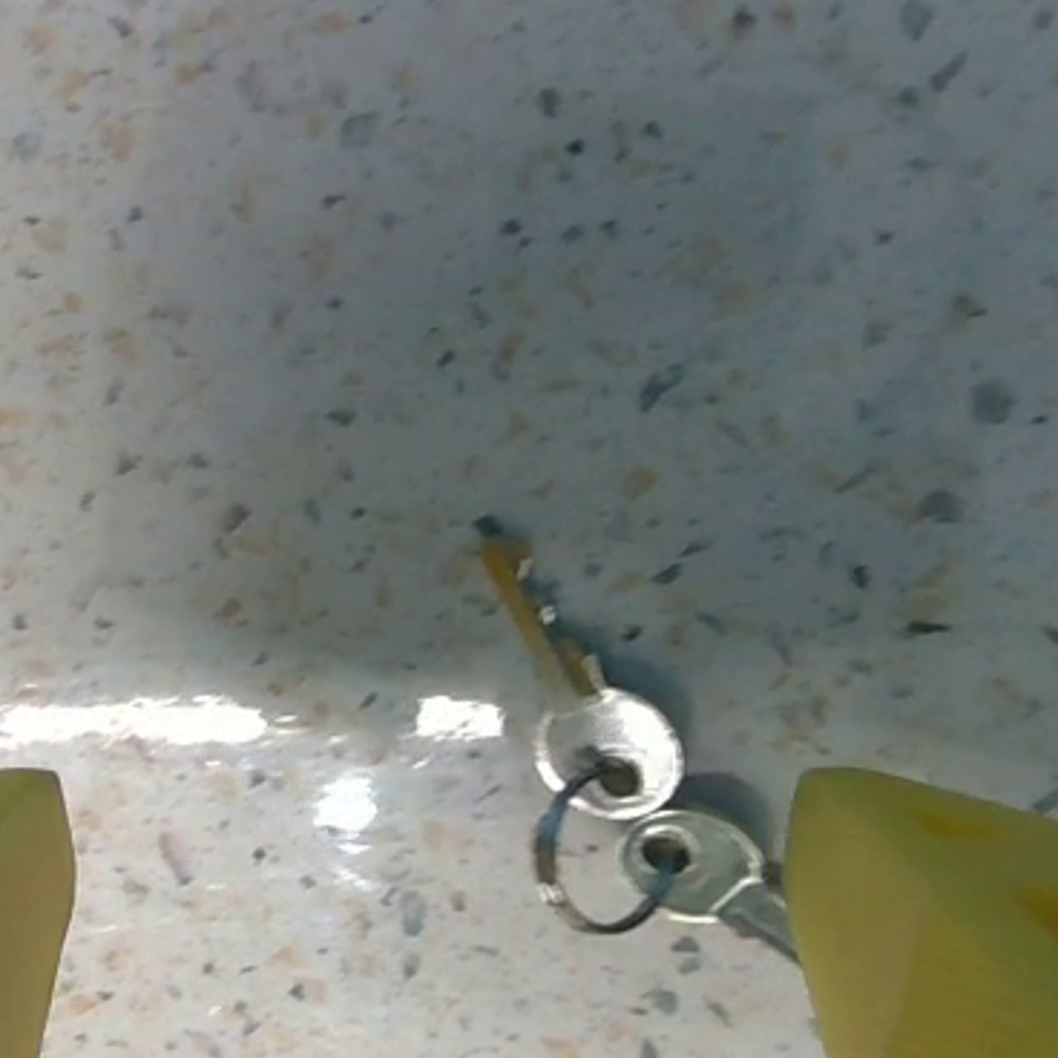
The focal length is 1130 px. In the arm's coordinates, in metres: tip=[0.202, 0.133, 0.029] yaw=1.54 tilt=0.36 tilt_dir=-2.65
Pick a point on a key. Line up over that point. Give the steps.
Key: at (576, 711)
Spot straight below the gripper: (463, 721)
Gap right in the picture ≈ 0.011 m
Gap up in the picture ≈ 0.001 m
Picture right, in the arm's axes = (cos(yaw), sin(yaw)) = (cos(1.54), sin(1.54)) = (0.031, 1.000)
Picture up, in the arm's axes = (-sin(yaw), cos(yaw)) = (-1.000, 0.031)
Move = gap right · picture right + gap up · picture up = 0.011 · (0.031, 1.000) + 0.001 · (-1.000, 0.031) = (-0.001, 0.011) m
New position = tip + move = (0.202, 0.133) + (-0.001, 0.011) = (0.201, 0.144) m
Distance to move = √((-0.001)² + 0.011²) = 0.011 m
Already lined up (within 0.02 m)? 0.011 < 0.02, so yes
